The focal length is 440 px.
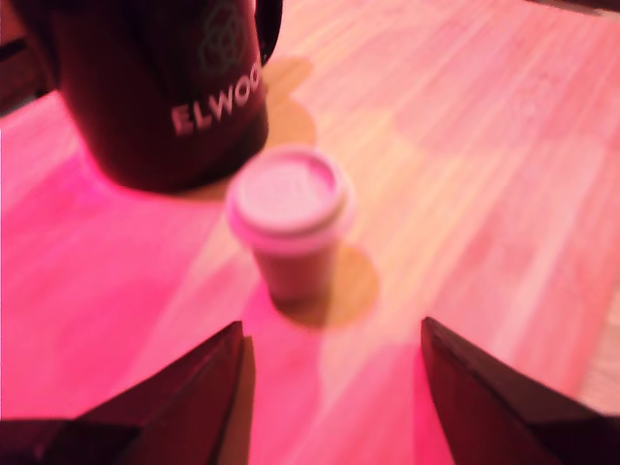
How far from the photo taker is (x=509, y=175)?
180mm

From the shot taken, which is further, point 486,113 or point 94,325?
point 486,113

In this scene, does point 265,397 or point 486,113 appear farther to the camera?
point 486,113

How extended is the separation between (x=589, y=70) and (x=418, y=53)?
0.088 m

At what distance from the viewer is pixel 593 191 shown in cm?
17.2

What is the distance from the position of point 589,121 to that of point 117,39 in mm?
197

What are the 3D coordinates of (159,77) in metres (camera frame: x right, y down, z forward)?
(-0.050, -0.052, 0.143)

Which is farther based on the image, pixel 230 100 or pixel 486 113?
pixel 486 113

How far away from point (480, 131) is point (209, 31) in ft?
0.409

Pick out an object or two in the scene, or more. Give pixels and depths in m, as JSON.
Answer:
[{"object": "capsule", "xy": [290, 217], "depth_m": 0.112}, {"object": "cup", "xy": [165, 96], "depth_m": 0.149}]

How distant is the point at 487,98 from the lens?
215mm

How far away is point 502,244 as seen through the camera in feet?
0.516

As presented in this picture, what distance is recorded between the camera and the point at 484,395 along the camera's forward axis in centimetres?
8.6

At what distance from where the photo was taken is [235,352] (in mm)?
117

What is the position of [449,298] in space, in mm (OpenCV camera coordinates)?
(45, 20, 144)

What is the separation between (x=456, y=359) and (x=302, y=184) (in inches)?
2.31

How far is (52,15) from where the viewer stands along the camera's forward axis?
12.7cm

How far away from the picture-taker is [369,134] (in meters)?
0.201
